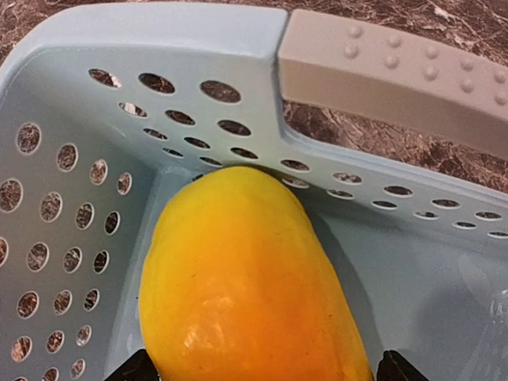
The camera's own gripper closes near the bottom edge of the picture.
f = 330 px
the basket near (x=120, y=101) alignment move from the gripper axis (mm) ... 38 left; 78 up
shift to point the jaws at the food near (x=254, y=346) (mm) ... 3 left; 29 up
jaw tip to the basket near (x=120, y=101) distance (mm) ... 89
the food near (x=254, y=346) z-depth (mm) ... 68
